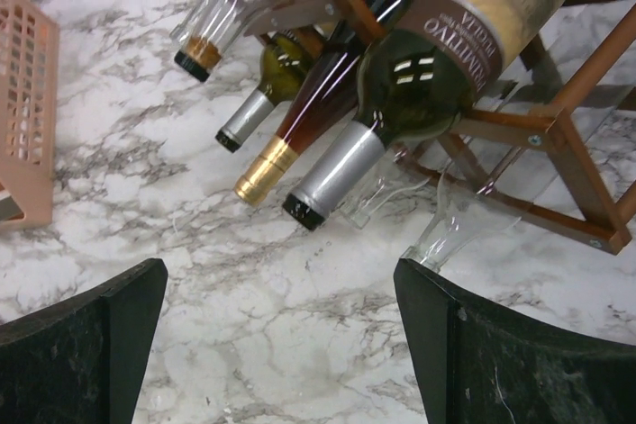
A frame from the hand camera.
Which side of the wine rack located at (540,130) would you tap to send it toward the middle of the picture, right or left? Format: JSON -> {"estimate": "right"}
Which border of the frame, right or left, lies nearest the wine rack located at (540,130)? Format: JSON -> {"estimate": "right"}
